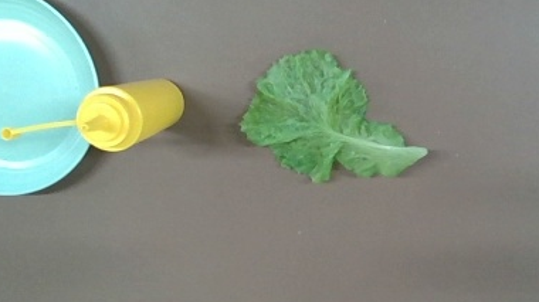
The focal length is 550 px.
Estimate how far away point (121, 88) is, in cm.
40.5
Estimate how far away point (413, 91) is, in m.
0.53
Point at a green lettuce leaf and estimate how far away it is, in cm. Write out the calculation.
Position in the image: (309, 105)
Opposite edges: (268, 72), (368, 176)
Span in pixels = sqrt((368 - 268)^2 + (176 - 72)^2) = 144 px
True span: about 13.9 cm
Distance = focal length * true span / span in pixels = 550 * 13.9 / 144 = 53.1 cm
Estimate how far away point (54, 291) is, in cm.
58.1
